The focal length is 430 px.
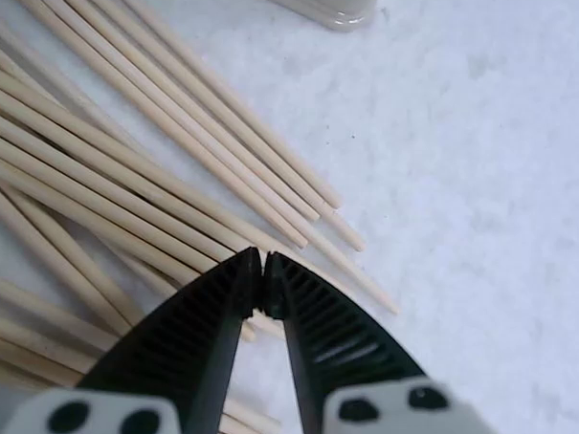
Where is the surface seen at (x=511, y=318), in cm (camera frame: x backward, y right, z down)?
(-19.2, 9.9, 4.5)

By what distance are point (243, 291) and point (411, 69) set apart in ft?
0.497

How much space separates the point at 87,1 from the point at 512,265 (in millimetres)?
214

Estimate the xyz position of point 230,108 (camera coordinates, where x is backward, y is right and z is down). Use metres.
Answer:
(-0.177, -0.024, -0.045)

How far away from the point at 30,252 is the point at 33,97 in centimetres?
5.5

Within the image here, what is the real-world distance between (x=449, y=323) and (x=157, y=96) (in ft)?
0.496

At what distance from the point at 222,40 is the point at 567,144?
18.7cm

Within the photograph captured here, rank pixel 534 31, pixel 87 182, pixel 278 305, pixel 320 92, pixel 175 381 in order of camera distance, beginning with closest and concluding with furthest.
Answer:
pixel 175 381 < pixel 278 305 < pixel 87 182 < pixel 320 92 < pixel 534 31

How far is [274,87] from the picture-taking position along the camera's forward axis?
19.0cm

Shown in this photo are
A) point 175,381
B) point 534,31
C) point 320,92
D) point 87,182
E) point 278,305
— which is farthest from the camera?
point 534,31

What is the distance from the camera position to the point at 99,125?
0.160 meters

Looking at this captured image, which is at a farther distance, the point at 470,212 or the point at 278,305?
the point at 470,212

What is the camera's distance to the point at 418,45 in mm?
217

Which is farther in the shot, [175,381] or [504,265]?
[504,265]

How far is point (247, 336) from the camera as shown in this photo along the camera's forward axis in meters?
0.157

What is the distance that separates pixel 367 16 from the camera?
200 millimetres

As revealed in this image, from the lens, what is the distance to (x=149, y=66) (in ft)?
0.557

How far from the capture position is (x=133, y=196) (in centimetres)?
15.4

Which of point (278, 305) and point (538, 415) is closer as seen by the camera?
point (278, 305)

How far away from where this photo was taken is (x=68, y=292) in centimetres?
14.8

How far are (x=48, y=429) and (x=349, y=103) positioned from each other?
6.64 inches

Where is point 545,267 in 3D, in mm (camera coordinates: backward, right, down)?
(-204, 121, 24)

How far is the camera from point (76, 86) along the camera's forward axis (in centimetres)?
16.2
